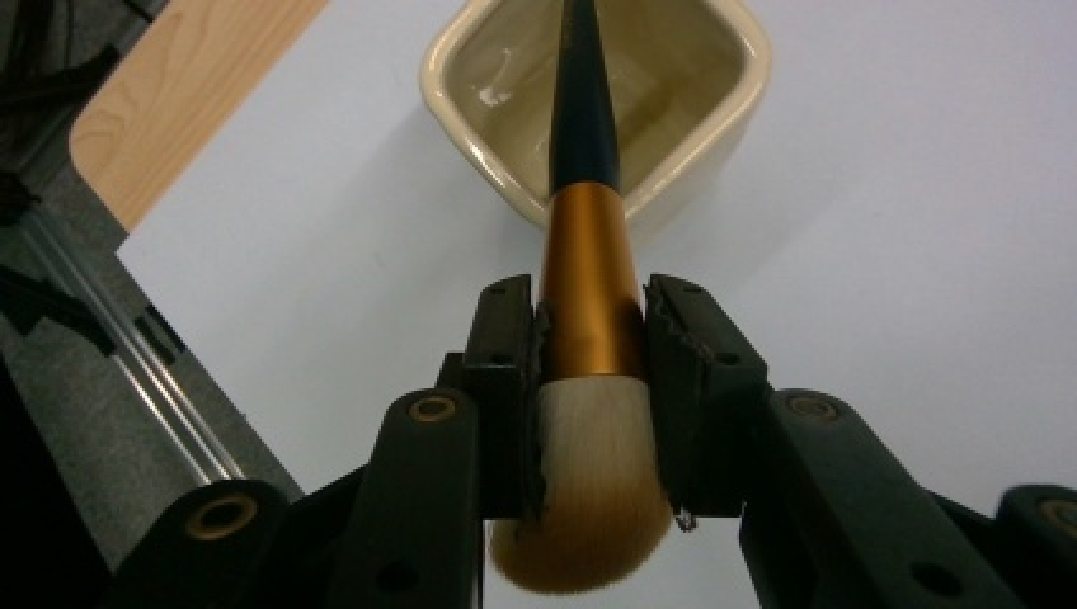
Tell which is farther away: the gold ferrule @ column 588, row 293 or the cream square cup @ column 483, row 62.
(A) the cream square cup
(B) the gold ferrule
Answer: A
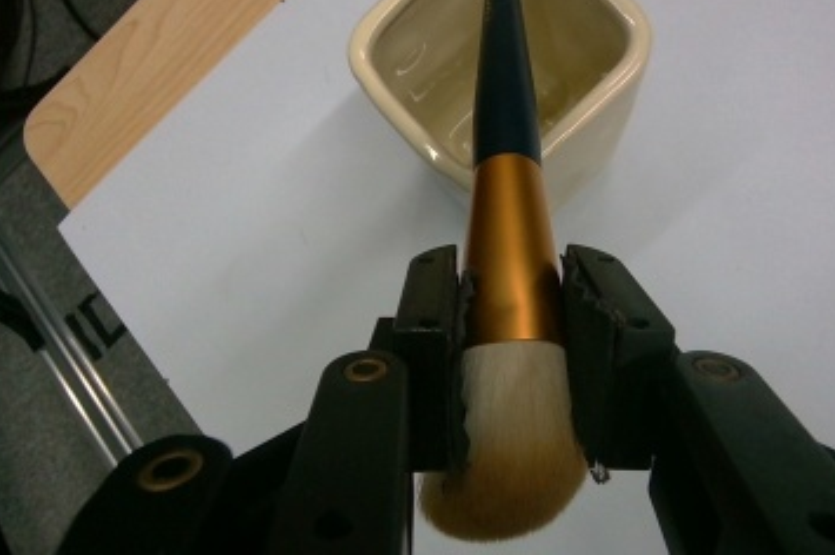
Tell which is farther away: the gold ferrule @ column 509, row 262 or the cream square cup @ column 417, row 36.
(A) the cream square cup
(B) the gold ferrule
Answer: A
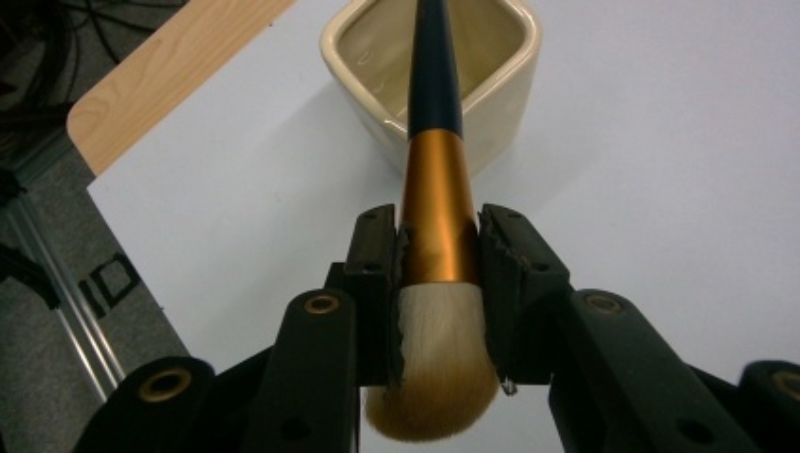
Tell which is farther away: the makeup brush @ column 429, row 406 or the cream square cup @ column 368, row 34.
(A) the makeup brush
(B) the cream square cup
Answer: B
